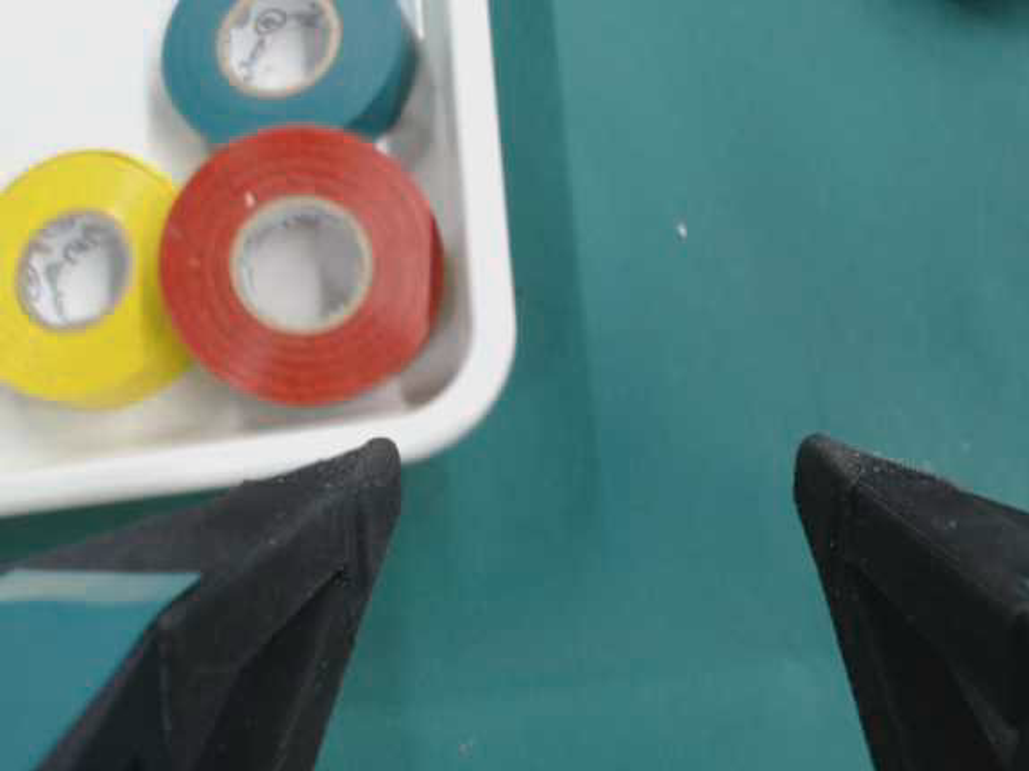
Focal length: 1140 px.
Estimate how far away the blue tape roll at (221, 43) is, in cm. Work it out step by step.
Physical span ~ 7.2 cm
Edge pixels: (163, 72), (412, 72)
Span in the image = 412 - 163 = 249 px
Distance from the camera = focal length * physical span / span in the image = 1140 * 7.2 / 249 = 33.0 cm
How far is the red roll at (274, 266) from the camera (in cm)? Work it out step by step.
Physical span ~ 7.3 cm
Edge pixels: (161, 266), (442, 266)
Span in the image = 442 - 161 = 281 px
Distance from the camera = focal length * physical span / span in the image = 1140 * 7.3 / 281 = 29.6 cm
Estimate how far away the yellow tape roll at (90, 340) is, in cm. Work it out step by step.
Physical span ~ 7.4 cm
Edge pixels: (94, 152), (94, 406)
Span in the image = 406 - 152 = 254 px
Distance from the camera = focal length * physical span / span in the image = 1140 * 7.4 / 254 = 33.2 cm
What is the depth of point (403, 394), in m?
0.317
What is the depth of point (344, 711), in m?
0.300
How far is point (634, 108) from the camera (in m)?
0.325
